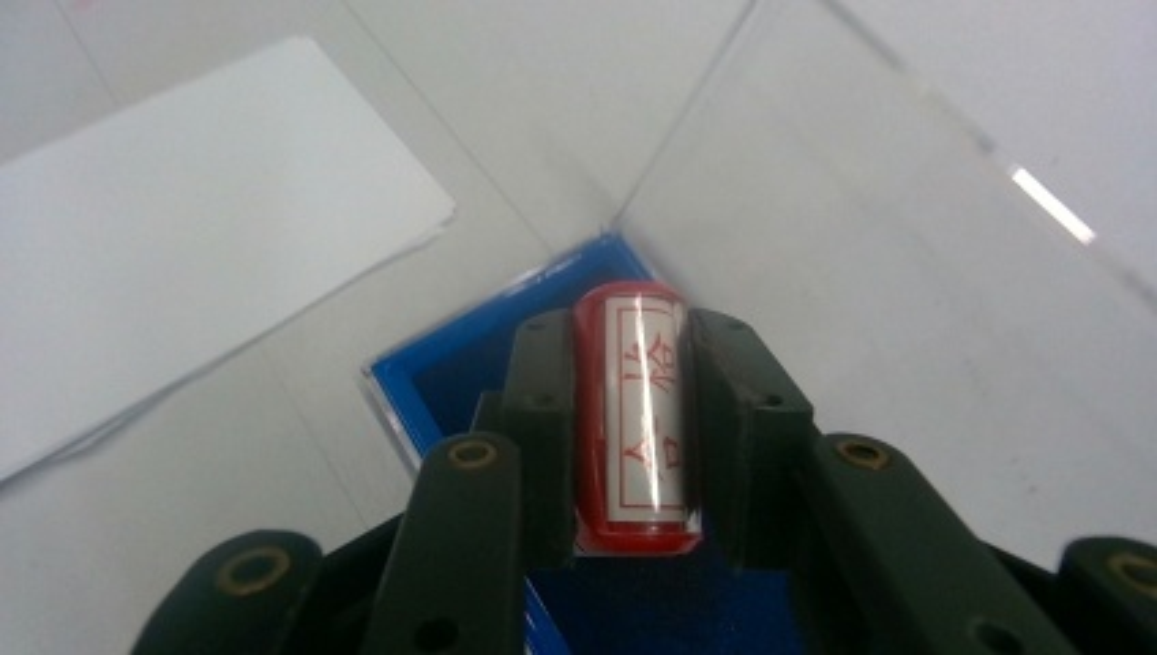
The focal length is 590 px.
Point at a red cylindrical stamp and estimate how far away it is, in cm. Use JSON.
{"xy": [631, 427], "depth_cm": 8.8}
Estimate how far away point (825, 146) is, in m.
0.220
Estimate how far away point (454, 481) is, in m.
0.067
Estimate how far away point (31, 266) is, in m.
0.184
